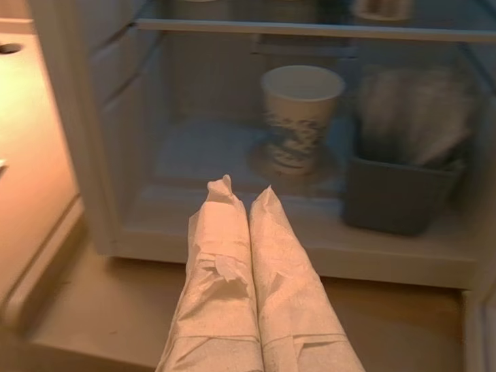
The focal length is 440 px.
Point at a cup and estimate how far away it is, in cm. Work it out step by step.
Pixel: (304, 88)
Edges: (303, 65), (303, 174)
Apparent size = 174 - 65 = 109 px
Actual size ≈ 10.3 cm
Distance from the camera = focal length · actual size / apparent size = 440 · 10.3 / 109 = 41.6 cm
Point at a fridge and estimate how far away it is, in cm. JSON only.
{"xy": [159, 60], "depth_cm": 44.0}
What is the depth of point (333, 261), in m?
0.40
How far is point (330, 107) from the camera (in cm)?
39.7
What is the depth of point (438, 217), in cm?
39.6
